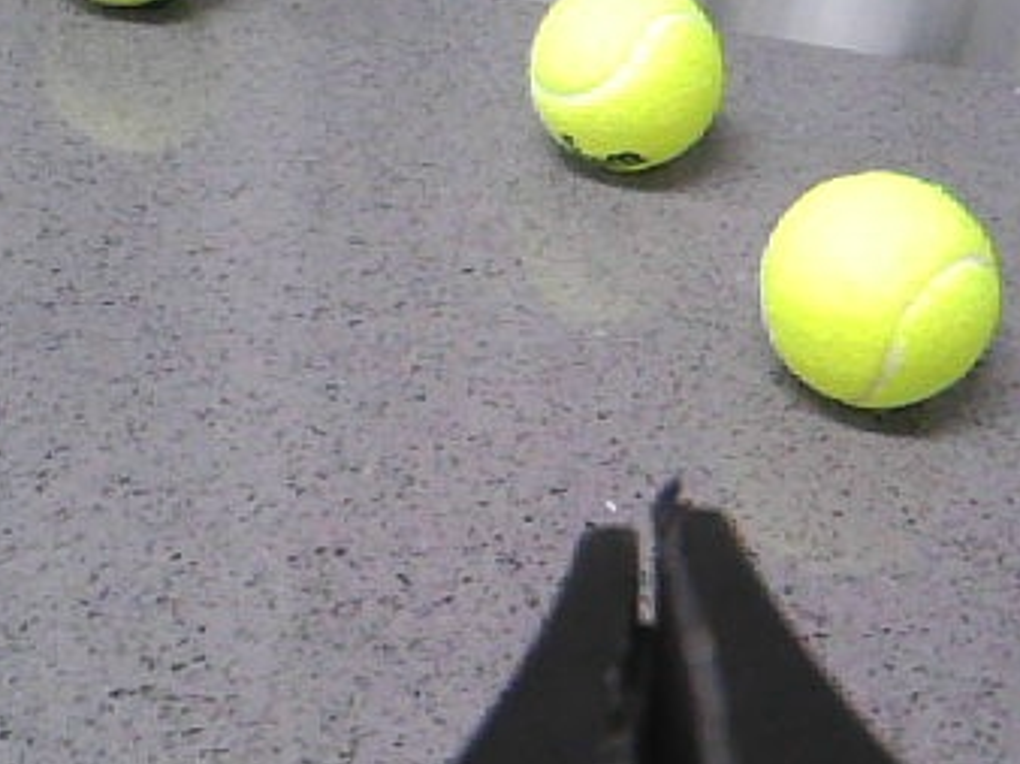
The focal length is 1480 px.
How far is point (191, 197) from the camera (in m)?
0.474
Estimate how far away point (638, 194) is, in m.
0.514
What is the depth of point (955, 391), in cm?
44.1
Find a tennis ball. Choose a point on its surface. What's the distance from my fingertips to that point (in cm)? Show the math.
Where the fingertips would meet: pixel (668, 629), depth ~ 11.7 cm
Tennis ball: pixel (876, 264), depth ~ 39.8 cm
Forward = object depth - fingertip depth = 39.8 - 11.7 = 28.1 cm
Right of the fingertips ~ 6.3 cm
Down from the fingertips ~ -2.1 cm
Distance = sqrt(forward**2 + right**2 + down**2) = sqrt(28.1**2 + 6.3**2 + (-2.1)**2) = 28.9 cm
